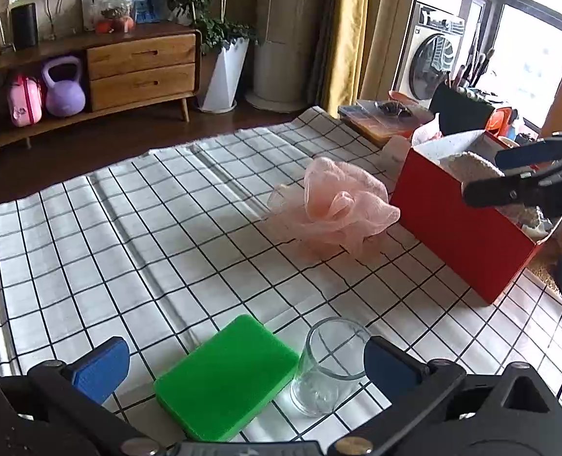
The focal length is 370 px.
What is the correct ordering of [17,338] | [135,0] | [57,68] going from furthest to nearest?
[135,0]
[57,68]
[17,338]

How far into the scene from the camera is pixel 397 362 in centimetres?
10.3

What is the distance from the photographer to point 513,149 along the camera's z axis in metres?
0.258

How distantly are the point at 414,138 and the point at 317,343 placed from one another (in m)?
0.391

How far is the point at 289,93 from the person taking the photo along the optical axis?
184.1 cm

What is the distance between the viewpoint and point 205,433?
219mm

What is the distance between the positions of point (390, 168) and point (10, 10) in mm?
1585

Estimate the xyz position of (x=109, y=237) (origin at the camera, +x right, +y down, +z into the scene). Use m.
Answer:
(-0.195, 0.009, 0.386)

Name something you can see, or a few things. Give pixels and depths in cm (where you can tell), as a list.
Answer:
- clear drinking glass [327, 366]
- puff [337, 210]: 37.3 cm
- checked tablecloth [104, 239]: 38.3 cm
- green sponge [226, 390]: 24.6 cm
- red box [460, 229]: 41.0 cm

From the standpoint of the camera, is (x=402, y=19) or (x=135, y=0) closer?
(x=135, y=0)

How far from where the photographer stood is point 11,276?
1.039ft

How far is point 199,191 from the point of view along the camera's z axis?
0.471 m

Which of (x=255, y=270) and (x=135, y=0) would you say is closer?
(x=255, y=270)

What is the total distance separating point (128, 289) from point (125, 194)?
0.165m

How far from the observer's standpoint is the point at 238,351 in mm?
274

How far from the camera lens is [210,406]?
23.5 centimetres

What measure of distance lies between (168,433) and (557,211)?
0.301 m

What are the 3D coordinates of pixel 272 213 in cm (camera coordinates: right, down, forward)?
(-1.0, -1.9, 46.0)
